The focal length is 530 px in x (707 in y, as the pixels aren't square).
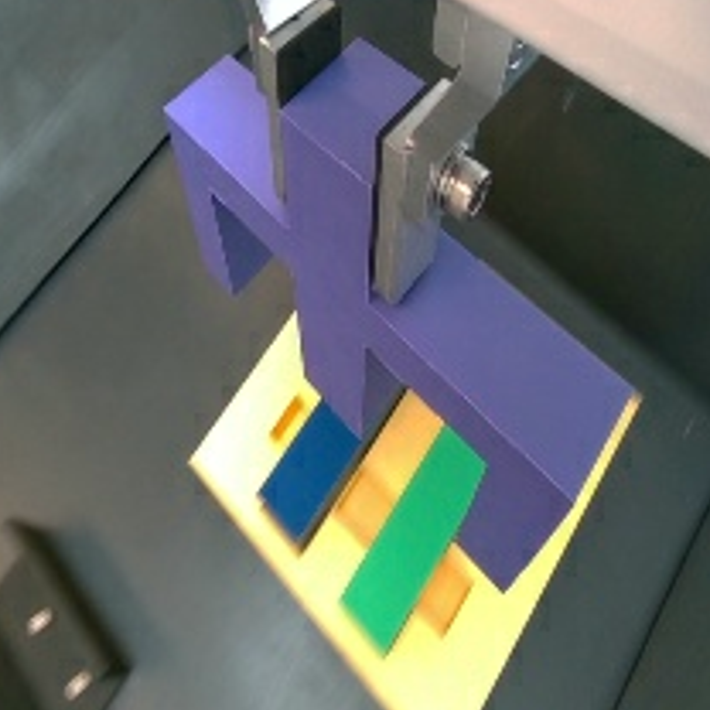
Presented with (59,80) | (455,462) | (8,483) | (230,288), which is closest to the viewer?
(230,288)

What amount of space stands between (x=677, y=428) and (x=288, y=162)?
410 millimetres

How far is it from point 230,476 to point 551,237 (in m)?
0.302

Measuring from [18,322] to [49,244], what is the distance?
63 millimetres

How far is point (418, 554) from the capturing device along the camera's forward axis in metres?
0.339

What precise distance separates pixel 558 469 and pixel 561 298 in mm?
367

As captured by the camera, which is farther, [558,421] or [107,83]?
[107,83]

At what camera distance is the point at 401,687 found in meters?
0.344

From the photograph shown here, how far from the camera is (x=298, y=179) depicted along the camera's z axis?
5.62 inches

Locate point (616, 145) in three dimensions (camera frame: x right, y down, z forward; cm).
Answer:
(18.1, -11.0, 37.6)

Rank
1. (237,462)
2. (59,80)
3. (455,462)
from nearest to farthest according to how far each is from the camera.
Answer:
(455,462)
(237,462)
(59,80)

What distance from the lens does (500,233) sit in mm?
493

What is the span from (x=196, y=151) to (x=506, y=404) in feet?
0.394

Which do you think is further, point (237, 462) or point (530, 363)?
point (237, 462)

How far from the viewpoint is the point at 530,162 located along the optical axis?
1.423 ft

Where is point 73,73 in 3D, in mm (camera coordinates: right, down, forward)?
(-269, -202, 483)

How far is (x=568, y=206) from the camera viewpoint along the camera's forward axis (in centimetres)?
43.1

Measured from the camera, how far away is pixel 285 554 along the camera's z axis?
36.9cm

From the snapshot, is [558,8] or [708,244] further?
[708,244]

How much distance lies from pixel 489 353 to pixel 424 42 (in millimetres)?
359

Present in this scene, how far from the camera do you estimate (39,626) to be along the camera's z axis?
401 millimetres

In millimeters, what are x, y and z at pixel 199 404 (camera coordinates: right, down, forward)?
(-135, 32, 457)

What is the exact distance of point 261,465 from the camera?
0.386 meters
